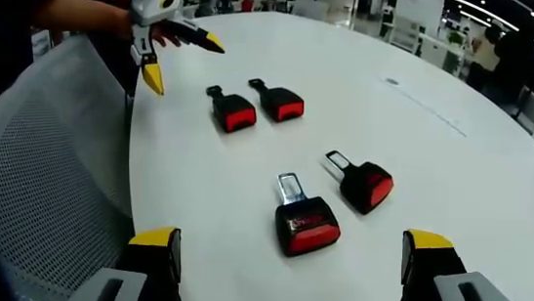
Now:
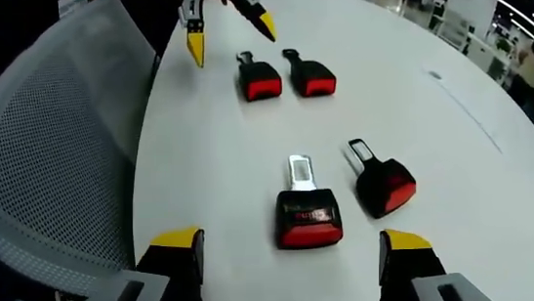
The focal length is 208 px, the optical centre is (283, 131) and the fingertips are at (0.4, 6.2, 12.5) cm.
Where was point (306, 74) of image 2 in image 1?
[275, 101]
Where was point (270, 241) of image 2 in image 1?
[276, 250]
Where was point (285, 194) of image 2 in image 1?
[283, 208]
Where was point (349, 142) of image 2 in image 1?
[325, 155]
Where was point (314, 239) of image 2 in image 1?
[317, 241]
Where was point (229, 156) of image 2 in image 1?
[221, 184]
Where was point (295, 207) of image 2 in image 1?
[295, 217]
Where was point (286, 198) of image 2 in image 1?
[285, 211]
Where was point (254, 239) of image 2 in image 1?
[260, 251]
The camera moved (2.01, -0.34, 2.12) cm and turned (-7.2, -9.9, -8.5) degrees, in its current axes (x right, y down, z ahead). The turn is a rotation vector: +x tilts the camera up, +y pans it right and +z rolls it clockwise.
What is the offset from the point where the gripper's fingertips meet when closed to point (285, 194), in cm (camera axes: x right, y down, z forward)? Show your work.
Same point in image 1: (283, 208)
Lens distortion: small
Without the rotation = (283, 208) rotated by (7.2, 9.9, 8.5) degrees = (309, 182)
Disparity in x = 309 - 285 = 24 px
Pixels from centre = 309 - 283 = 26 px
Depth = (focal length × move right - pixels from centre × move ahead) / disparity = (208 × 2.01 - 26 × 2.12) / 24 = (418.08 - 55.12) / 24 = 362.96 / 24 = 15.1 cm
Right of the camera ≈ 0.1 cm
Down from the camera ≈ 4.8 cm
Offset = (right, down, depth) - fingertips = (0.1, 4.8, 15.1) - (0.4, 6.2, 12.5) = (-0.3, -1.4, 2.6) cm
Between the fingers? no
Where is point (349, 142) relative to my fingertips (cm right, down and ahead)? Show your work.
Same point in image 1: (325, 155)
Lens distortion: small
Without the rotation = (325, 155) rotated by (7.2, 9.9, 8.5) degrees = (361, 138)
Disparity in x = 361 - 349 = 12 px
Pixels from centre = 361 - 283 = 78 px
Depth = (focal length × move right - pixels from centre × move ahead) / disparity = (208 × 2.01 - 78 × 2.12) / 12 = (418.08 - 165.36) / 12 = 252.72 / 12 = 21.1 cm
Right of the camera ≈ 6.9 cm
Down from the camera ≈ 1.1 cm
Offset = (right, down, depth) - fingertips = (6.9, 1.1, 21.1) - (0.4, 6.2, 12.5) = (6.5, -5.1, 8.6) cm
Between the fingers? no
